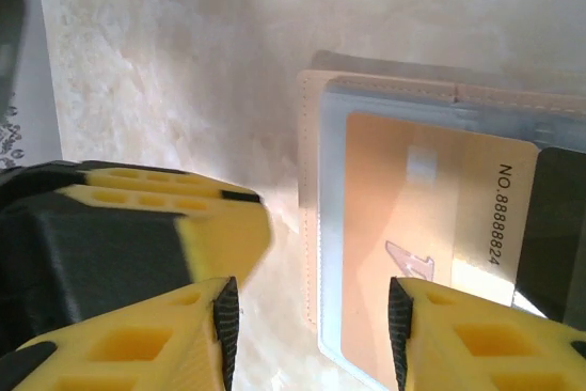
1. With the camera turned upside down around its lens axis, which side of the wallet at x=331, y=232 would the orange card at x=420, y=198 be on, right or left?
left
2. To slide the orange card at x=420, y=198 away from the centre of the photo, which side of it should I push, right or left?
left
